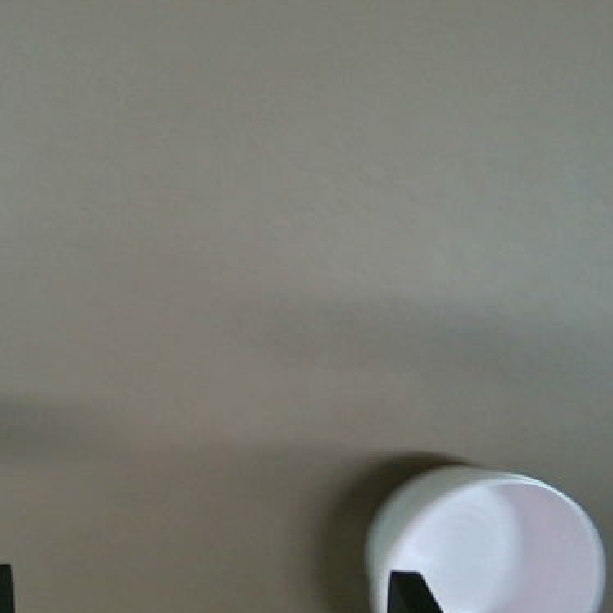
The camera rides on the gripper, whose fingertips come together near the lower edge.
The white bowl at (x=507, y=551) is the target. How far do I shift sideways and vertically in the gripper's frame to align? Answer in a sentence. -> It's 0.162 m right and 0.061 m down.
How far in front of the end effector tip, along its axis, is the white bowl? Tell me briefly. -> 0.193 m ahead.
